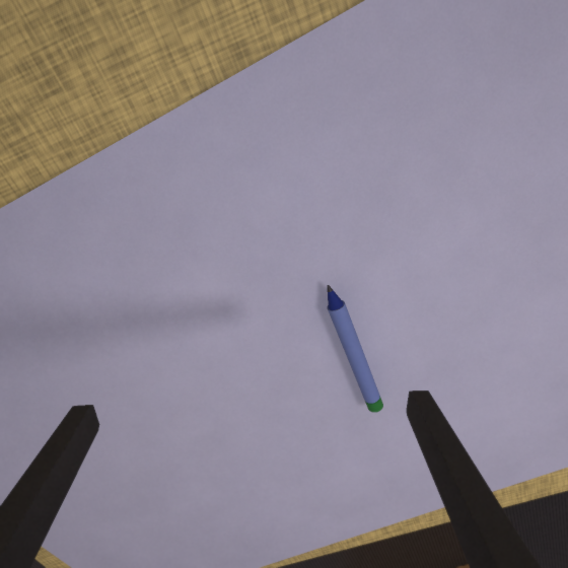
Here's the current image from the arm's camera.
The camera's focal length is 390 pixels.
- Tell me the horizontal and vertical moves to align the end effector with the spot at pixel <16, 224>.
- Aligning the claw with the spot at pixel <16, 224> in the gripper's own frame takes 105 millimeters to the left and 42 millimeters up.
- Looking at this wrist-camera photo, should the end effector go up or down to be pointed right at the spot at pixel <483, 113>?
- In this camera frame, the fingers aim at the spot at pixel <483, 113> once they move up.
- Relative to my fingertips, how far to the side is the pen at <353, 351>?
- The side-to-side move that centers the gripper on the pen at <353, 351> is 48 millimeters to the right.
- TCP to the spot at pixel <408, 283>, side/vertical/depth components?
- Expressed in the hand's own frame, the displacement to the spot at pixel <408, 283> is 74 millimeters to the right, 9 millimeters up and 74 millimeters forward.
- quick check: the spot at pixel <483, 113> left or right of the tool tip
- To center on the spot at pixel <483, 113>, the arm must translate right.
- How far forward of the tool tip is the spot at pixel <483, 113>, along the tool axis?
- In the pointing direction, the distance still to close between the jaws and the spot at pixel <483, 113> is 72 millimeters.
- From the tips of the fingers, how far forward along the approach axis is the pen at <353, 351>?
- The forward offset of the pen at <353, 351> from the gripper's fingertips along the tool axis is 65 millimeters.
